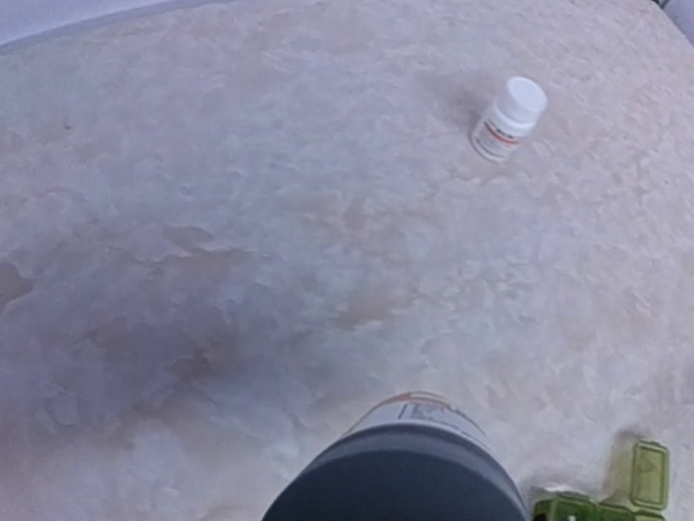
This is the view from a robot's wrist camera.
1. In three-dimensional space, how far apart are the surface at [149, 91] and the surface at [247, 388], in centimetres?
20.8 centimeters
2. the surface at [572, 250] vs the surface at [584, 144], which is further away
the surface at [584, 144]
3. how far away is the surface at [12, 70] from the camera in this shot
(Unit: centimetres)
31.4 centimeters
4. What distance separates the surface at [311, 502] from the camera, in centimetres?
8.1 centimeters
5. Does the surface at [149, 91] or the surface at [247, 388] sit farther from the camera?
the surface at [149, 91]
6. Work out how far the surface at [409, 282] is from the camera's viewpoint. (Unit: centimetres)
30.3 centimeters
